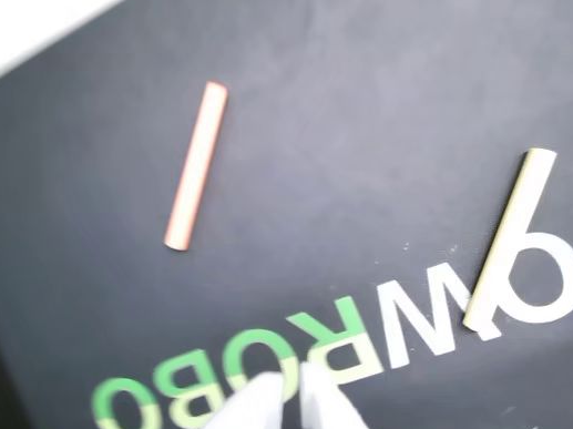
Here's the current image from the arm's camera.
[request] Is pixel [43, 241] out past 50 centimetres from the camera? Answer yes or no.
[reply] no
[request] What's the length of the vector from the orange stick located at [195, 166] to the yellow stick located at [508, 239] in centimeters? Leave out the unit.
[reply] 14.2
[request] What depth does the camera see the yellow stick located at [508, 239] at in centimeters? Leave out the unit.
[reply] 16.6
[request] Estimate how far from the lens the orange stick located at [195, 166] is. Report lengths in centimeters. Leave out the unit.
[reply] 18.2
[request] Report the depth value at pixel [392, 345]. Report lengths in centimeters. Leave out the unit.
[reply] 18.7
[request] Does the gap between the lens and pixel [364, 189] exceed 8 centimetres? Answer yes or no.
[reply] yes
